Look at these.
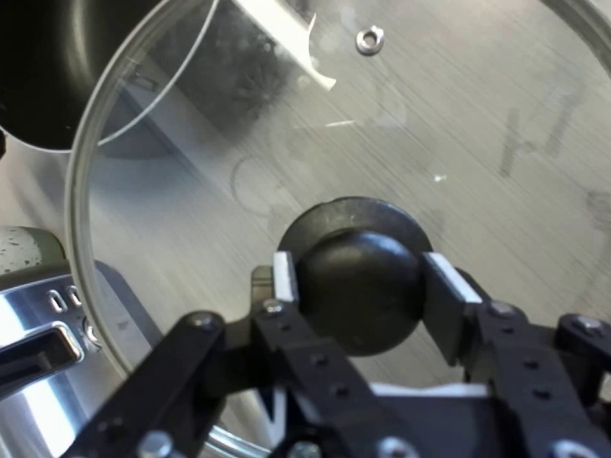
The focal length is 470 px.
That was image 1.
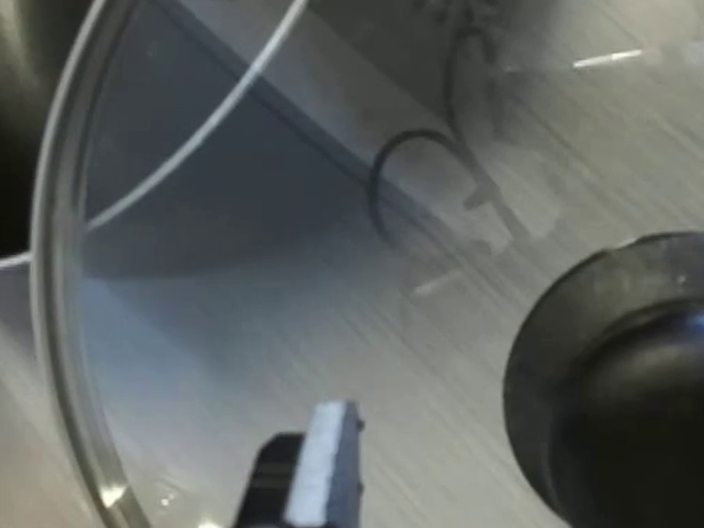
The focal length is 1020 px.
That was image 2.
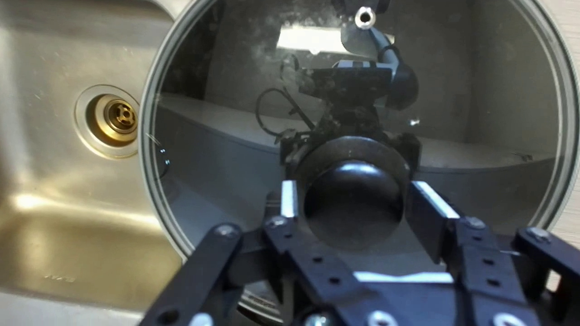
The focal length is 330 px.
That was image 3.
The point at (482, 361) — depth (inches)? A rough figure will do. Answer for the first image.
Somewhere near 5 in.
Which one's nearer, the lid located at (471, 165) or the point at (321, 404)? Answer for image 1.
Closer: the point at (321, 404)
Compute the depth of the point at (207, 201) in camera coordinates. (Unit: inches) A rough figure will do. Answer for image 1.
That's 14 in.
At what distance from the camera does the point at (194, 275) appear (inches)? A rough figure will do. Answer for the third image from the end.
It's about 14 in away.
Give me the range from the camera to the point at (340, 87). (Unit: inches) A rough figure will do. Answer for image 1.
It's roughly 13 in from the lens.
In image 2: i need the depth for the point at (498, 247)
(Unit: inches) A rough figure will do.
The camera is 12 in from the point at (498, 247).
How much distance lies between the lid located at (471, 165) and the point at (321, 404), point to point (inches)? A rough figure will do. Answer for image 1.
Somewhere around 9 in.
